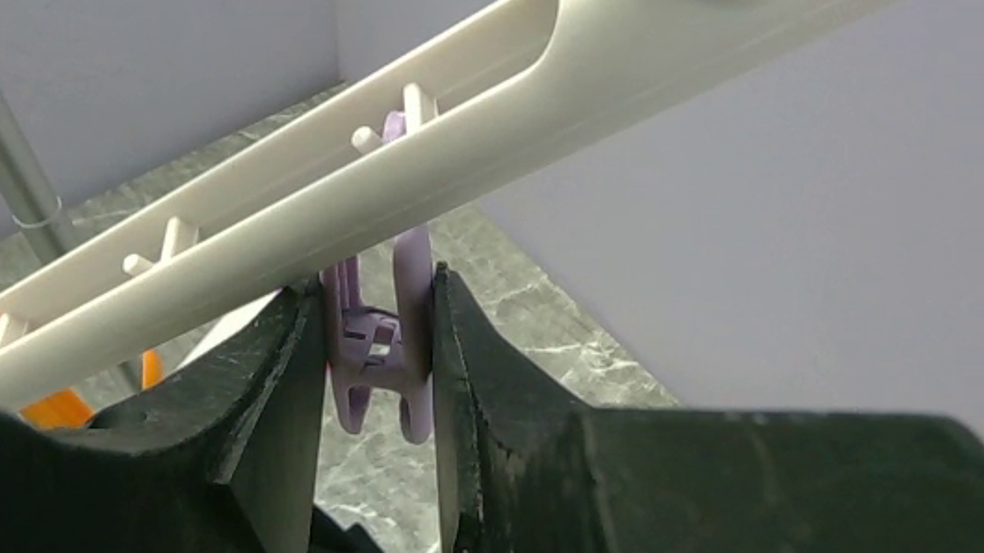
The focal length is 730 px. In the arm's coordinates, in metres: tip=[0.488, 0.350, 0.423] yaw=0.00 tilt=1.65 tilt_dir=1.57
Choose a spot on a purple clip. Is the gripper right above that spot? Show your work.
Purple clip: pixel (392, 357)
Going straight down, the gripper lands at: (379, 285)
Gap right in the image ≈ 0.003 m
Gap up in the image ≈ -0.016 m
Image right, in the arm's axes = (cos(yaw), sin(yaw)) = (cos(0.00), sin(0.00)) = (1.000, 0.000)
Image up, in the arm's axes = (-sin(yaw), cos(yaw)) = (0.000, 1.000)
Move = gap right × image right + gap up × image up = 0.003 × (1.000, 0.000) + (-0.016) × (0.000, 1.000) = (0.003, -0.016) m
New position = tip + move = (0.488, 0.350) + (0.003, -0.016) = (0.491, 0.334) m
Distance to move = √(0.003² + (-0.016)²) = 0.016 m
Lined up (within 0.02 m)? 0.016 < 0.02, so yes
